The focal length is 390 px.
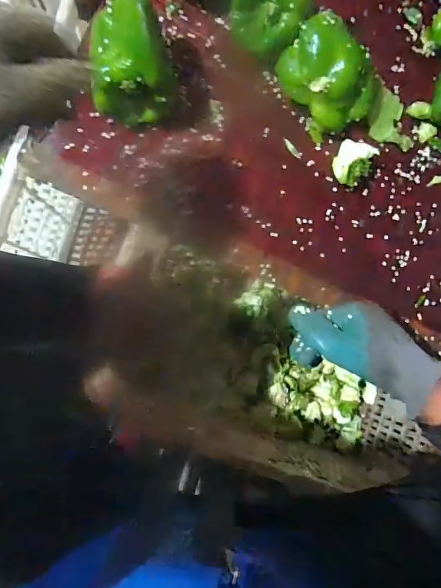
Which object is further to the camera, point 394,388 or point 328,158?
point 328,158

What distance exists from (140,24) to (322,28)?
18.5cm

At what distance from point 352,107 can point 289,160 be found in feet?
0.298

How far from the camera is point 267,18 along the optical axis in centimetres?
40.8

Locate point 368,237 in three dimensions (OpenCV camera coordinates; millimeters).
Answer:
(177, -69, 450)

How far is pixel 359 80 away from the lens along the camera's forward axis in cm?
41.3

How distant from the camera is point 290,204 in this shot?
0.447 meters

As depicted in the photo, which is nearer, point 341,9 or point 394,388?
point 394,388

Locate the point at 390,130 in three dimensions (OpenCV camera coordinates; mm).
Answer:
(208, -201, 456)

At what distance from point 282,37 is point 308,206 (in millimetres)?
186

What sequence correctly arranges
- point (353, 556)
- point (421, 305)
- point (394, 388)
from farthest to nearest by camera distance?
point (421, 305) → point (353, 556) → point (394, 388)

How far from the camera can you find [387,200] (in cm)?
45.5

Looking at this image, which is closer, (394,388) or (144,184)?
(394,388)

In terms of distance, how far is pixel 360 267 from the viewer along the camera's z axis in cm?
44.8

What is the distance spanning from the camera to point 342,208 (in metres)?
0.450

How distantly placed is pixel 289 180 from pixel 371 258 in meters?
0.136

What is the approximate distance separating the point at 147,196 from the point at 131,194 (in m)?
0.018

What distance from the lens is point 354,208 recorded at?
0.452 metres

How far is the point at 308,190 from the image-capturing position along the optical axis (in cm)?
45.1

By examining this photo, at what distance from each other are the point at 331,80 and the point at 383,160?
11.7cm

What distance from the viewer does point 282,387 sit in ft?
2.282

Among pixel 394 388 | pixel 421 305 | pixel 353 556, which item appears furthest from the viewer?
pixel 421 305

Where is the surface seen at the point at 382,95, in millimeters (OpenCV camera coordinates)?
(198, -244, 455)
